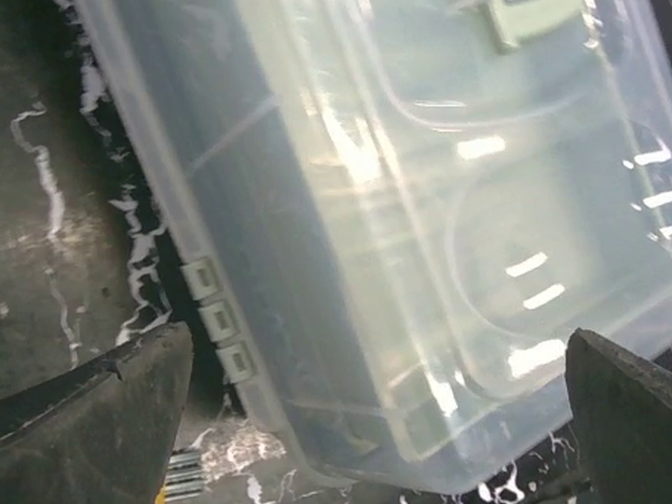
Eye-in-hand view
right of the claw: the pale green handle @ (525, 19)? Answer yes or no.
yes
Are the gripper fingertips closer than 7 cm to the box @ (386, 71)? Answer yes or no.
no
